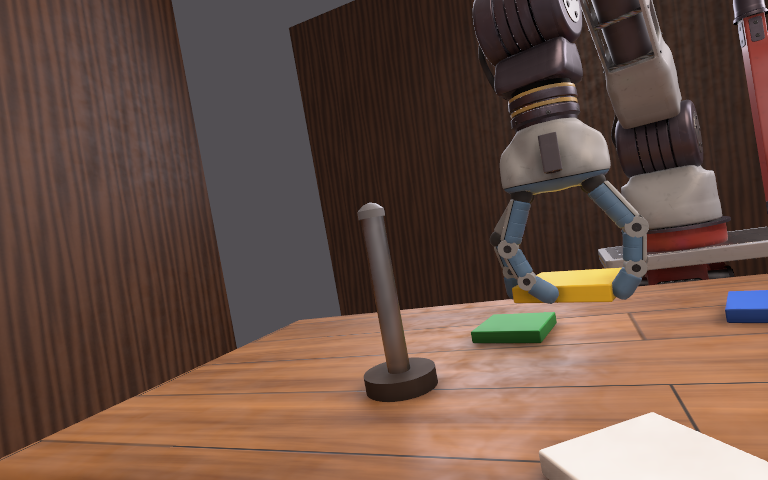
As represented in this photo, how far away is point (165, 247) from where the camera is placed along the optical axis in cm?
193.5

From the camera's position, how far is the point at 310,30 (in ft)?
11.057

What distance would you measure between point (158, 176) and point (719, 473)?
84.56 inches

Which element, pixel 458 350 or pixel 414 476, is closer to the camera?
pixel 414 476

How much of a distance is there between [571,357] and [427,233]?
271.4 centimetres

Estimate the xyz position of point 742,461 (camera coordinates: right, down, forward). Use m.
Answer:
(0.184, 0.113, 0.222)

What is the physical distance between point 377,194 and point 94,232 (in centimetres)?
196.3

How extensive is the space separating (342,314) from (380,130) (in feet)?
4.827

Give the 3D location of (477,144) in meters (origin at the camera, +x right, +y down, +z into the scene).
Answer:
(0.640, -0.654, 2.966)

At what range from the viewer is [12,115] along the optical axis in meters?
1.463

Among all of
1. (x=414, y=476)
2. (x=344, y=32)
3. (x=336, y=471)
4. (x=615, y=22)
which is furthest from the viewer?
(x=344, y=32)

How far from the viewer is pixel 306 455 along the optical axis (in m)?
0.344

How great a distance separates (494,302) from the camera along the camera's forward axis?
789 mm

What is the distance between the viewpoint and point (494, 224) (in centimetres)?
297.1

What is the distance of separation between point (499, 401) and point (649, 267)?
1.784 feet

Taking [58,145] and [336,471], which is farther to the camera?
[58,145]

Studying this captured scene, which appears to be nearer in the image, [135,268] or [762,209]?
[135,268]

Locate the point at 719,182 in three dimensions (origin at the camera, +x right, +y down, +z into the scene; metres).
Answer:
(1.915, -0.328, 2.474)

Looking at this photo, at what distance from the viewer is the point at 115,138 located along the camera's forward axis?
1796 millimetres

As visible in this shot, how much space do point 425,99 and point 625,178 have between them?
1402 mm

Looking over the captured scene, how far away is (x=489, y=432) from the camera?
1.078 ft

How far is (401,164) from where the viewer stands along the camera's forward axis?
3.186 metres

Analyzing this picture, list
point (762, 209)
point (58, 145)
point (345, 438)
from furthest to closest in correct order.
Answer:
point (762, 209), point (58, 145), point (345, 438)
